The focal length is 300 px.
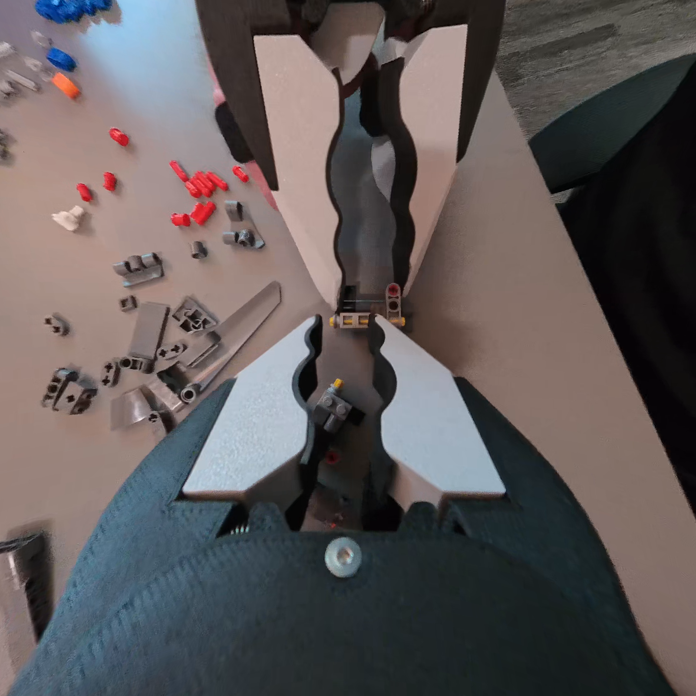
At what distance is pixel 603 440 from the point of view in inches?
6.12

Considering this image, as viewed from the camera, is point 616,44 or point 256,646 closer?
point 256,646

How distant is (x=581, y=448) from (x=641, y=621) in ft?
0.266

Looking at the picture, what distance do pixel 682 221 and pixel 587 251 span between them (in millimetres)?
52

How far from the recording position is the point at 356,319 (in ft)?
0.498

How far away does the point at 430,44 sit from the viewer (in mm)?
99

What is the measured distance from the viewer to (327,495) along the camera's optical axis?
14.4 centimetres

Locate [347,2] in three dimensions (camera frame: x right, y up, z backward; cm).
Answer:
(0.0, 11.1, -9.7)

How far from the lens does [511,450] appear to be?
0.071 m

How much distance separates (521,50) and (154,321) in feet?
5.039

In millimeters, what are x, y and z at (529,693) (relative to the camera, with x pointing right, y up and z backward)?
(22, -43, -37)

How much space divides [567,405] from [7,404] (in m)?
0.314

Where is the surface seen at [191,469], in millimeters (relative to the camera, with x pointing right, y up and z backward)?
(-35, -27, -67)

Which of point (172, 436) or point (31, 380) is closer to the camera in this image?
point (172, 436)

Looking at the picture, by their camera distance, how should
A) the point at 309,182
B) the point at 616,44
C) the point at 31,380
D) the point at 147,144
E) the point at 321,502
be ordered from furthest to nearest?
1. the point at 616,44
2. the point at 147,144
3. the point at 31,380
4. the point at 321,502
5. the point at 309,182

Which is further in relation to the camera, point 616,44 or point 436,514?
point 616,44

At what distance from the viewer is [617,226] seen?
0.642 ft

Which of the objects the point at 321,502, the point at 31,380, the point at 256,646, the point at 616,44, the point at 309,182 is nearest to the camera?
the point at 256,646

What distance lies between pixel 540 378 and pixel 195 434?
0.167 metres

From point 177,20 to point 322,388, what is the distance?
274 mm

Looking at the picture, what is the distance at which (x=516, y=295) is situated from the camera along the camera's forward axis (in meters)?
0.169

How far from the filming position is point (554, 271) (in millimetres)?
170

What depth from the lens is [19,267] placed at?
0.184 meters
